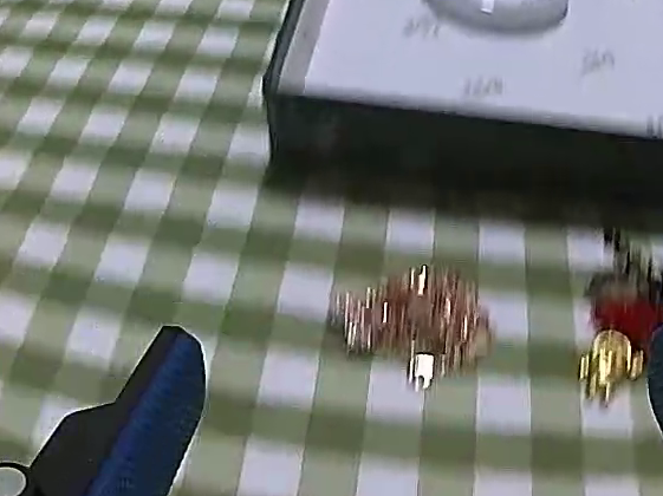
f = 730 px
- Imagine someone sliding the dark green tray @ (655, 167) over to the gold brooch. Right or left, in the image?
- left
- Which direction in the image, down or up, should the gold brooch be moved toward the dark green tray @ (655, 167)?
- up
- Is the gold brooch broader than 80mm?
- no
